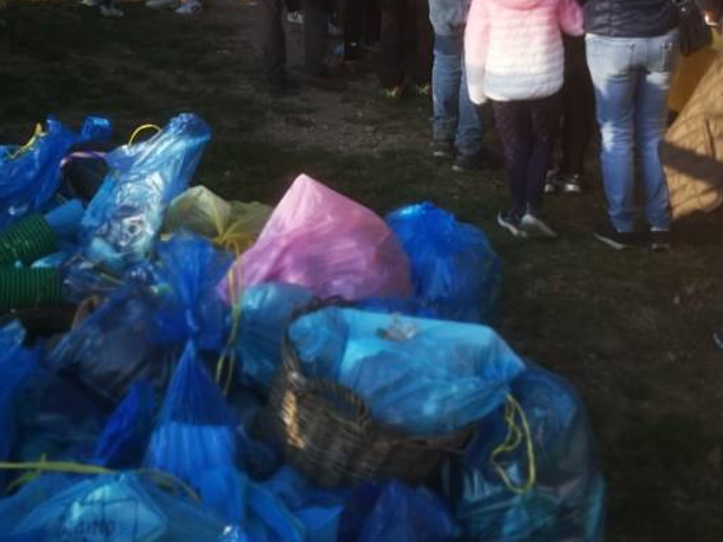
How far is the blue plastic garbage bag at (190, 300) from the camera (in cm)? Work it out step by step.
Endpoints: (197, 235), (197, 349)
Real size ≈ 30.9 cm
Apparent size = 349 - 235 = 114 px
Focal length ≈ 1210 px
Depth = focal length × real size / apparent size = 1210 × 30.9 / 114 = 328.0 cm
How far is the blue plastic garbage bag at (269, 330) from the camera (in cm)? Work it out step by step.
Endpoints: (295, 286), (245, 383)
Real size ≈ 29.3 cm
Apparent size = √((295 - 245)² + (383 - 286)²) = 109 px
Depth = focal length × real size / apparent size = 1210 × 29.3 / 109 = 325.3 cm
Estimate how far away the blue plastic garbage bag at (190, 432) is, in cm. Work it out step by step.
Endpoints: (191, 342), (230, 522)
Real size ≈ 40.5 cm
Apparent size = √((230 - 191)² + (522 - 342)²) = 184 px
Depth = focal length × real size / apparent size = 1210 × 40.5 / 184 = 266.3 cm
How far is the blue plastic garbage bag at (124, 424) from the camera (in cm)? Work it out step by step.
Endpoints: (143, 380), (112, 469)
Real size ≈ 21.6 cm
Apparent size = √((143 - 112)² + (469 - 380)²) = 94 px
Depth = focal length × real size / apparent size = 1210 × 21.6 / 94 = 278.0 cm
